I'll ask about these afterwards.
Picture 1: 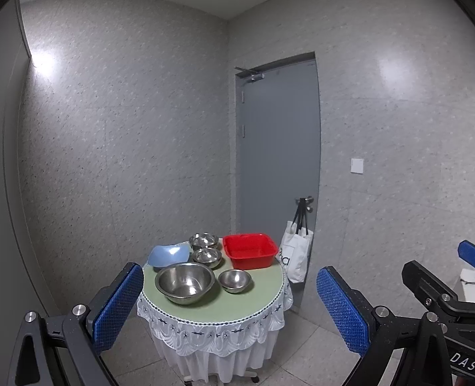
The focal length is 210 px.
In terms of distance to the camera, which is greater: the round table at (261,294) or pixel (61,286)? pixel (61,286)
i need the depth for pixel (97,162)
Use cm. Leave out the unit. 118.1
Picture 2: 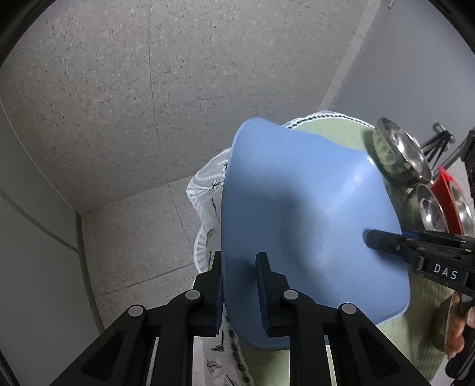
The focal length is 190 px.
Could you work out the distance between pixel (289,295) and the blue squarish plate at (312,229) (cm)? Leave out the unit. 12.8
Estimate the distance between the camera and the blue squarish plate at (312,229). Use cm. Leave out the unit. 18.7
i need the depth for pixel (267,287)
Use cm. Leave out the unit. 8.4
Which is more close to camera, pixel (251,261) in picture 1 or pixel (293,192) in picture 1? pixel (251,261) in picture 1
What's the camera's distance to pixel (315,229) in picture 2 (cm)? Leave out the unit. 18.7
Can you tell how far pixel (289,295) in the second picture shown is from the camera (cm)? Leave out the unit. 7.3
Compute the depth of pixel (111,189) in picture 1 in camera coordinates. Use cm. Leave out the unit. 128.2
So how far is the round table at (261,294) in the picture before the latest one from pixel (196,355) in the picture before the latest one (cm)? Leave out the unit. 32.9
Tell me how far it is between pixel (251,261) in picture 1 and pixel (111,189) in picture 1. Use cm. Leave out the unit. 110.5
